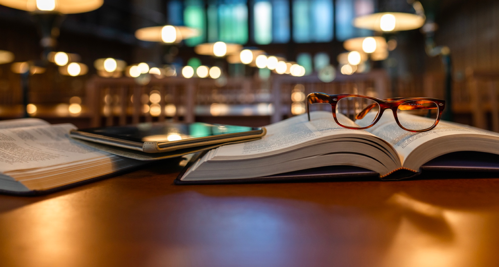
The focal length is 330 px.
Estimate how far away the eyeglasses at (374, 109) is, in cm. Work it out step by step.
Opposite edges: (306, 109), (441, 116)
True size ≈ 19.2 cm
Size in pixels = sqrt((441 - 306)^2 + (116 - 109)^2) = 135 px
Depth = focal length * true size / size in pixels = 330 * 19.2 / 135 = 46.9 cm
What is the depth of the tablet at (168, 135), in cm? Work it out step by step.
Opposite edges: (70, 134), (265, 134)
True size ≈ 27.4 cm
Size in pixels = 265 - 70 = 195 px
Depth = focal length * true size / size in pixels = 330 * 27.4 / 195 = 46.4 cm
